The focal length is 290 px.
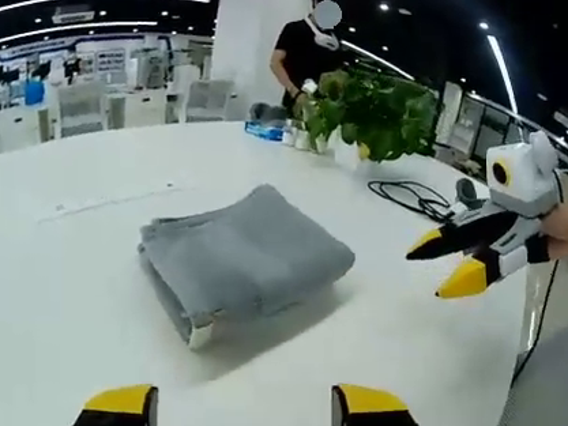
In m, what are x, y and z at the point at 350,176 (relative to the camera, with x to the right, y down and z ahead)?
(0.178, -0.101, 0.757)

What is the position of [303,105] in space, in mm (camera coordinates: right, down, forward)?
(61, -324, 825)

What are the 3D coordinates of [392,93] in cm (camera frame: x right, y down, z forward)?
(28.7, -32.1, 67.4)

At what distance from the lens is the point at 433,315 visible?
1.024 feet

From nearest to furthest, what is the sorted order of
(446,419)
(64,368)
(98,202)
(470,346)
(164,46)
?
(64,368) < (446,419) < (470,346) < (98,202) < (164,46)

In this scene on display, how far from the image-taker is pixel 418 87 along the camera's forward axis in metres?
0.71

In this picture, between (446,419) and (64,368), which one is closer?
(64,368)

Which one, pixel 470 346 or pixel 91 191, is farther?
pixel 91 191

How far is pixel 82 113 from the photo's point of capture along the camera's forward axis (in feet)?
6.55

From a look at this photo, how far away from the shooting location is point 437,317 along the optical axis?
1.014ft

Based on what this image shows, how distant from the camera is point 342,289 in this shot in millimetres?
326

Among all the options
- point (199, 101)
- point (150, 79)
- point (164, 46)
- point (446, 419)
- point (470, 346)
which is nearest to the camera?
point (446, 419)

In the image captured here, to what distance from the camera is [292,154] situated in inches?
32.71

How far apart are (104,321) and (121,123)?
266.4cm

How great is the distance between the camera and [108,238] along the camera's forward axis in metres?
0.32

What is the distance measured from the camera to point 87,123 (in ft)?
6.69

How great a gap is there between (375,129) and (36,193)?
0.77 meters

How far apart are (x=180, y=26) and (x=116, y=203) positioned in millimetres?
6128

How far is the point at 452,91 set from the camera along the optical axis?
4.91 m

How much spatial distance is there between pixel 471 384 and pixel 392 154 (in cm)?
68.4

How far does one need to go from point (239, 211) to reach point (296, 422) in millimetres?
232

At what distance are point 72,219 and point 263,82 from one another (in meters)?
2.97

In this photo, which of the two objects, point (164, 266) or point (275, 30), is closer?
point (164, 266)
